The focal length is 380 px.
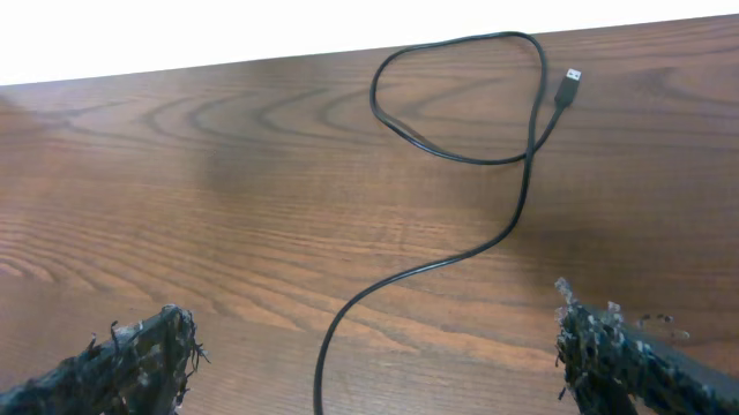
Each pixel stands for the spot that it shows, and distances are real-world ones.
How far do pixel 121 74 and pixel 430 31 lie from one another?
530 mm

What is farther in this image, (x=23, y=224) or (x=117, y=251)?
(x=23, y=224)

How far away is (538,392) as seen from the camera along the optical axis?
0.262m

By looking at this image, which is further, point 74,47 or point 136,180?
point 74,47

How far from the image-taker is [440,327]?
300 millimetres

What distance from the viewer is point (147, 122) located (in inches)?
21.56

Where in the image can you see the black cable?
(525, 183)

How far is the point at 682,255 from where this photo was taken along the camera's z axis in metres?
0.274

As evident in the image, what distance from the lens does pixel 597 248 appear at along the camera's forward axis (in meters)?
0.293

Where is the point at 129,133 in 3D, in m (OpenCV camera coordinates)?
(-0.348, -0.107, 0.548)

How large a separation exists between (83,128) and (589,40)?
2.342 feet

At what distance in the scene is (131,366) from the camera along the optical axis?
76 millimetres

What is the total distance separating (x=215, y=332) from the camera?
0.357 meters

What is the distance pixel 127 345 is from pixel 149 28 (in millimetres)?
592

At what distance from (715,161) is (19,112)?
0.999 metres

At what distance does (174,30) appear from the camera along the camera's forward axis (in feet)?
1.706

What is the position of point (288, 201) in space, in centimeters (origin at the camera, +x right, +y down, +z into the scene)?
(-8.4, -0.5, 40.4)

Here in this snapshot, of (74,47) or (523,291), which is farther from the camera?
(74,47)
